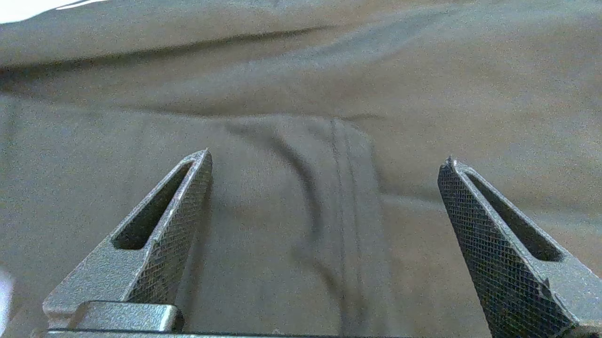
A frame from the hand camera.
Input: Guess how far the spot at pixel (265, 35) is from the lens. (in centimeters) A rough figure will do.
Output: 18 centimeters.
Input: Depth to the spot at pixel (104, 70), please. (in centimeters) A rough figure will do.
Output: 15 centimeters.
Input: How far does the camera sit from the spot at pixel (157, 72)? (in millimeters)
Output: 161 millimeters.
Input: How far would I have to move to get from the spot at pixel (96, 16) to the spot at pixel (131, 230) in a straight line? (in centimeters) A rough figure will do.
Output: 13 centimeters.
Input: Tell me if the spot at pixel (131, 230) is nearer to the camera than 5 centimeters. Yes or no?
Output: No.
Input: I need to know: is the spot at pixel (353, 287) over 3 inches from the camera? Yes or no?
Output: Yes.
